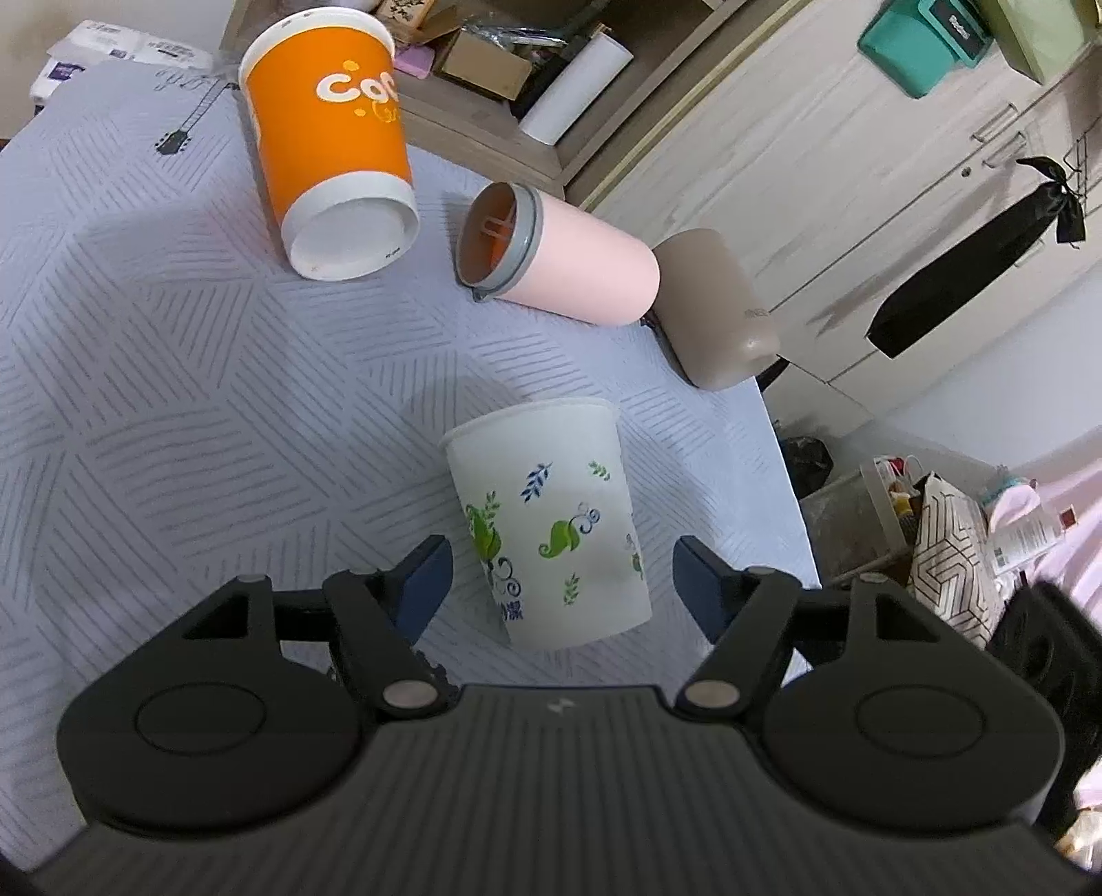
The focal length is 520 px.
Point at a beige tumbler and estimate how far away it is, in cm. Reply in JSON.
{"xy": [716, 302], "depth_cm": 33.4}
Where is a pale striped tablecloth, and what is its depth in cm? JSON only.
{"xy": [172, 413], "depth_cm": 14.3}
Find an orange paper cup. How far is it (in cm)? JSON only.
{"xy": [330, 145], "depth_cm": 17.1}
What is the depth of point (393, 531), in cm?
18.2
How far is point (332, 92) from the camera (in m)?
0.173
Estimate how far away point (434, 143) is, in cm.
50.8
